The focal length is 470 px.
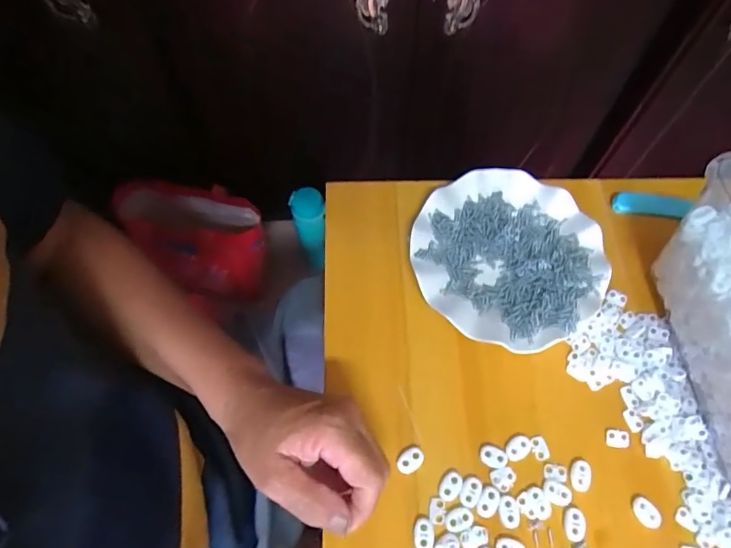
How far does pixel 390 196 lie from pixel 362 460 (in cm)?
27.4

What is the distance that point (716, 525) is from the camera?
353 mm

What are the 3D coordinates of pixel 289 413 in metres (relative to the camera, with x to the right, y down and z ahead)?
(-0.050, 0.094, 0.319)

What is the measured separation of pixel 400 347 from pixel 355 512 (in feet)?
0.474

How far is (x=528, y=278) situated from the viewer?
17.18 inches

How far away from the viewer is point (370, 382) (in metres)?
0.407

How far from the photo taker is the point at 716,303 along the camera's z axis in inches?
14.16

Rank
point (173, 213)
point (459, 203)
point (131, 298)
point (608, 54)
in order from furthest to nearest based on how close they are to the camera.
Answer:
point (173, 213) > point (608, 54) > point (459, 203) > point (131, 298)

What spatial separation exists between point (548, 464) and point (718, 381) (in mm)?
151

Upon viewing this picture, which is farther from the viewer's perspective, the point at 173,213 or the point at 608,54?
the point at 173,213

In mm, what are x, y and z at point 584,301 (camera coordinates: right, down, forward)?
(200, 25, 419)

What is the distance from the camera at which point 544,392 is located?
403mm

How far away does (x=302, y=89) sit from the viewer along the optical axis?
2.676ft

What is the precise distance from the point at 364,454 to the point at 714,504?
0.287m

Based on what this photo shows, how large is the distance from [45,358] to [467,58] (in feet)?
2.153

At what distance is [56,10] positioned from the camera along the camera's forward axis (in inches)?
21.39

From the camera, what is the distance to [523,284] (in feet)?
1.428

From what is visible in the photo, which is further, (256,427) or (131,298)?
(131,298)

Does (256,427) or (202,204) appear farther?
(202,204)

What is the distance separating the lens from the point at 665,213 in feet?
1.540

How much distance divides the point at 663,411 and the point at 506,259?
0.613 ft

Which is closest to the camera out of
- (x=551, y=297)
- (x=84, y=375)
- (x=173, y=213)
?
(x=84, y=375)

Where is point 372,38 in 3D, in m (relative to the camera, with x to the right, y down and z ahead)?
(0.011, -0.348, 0.697)
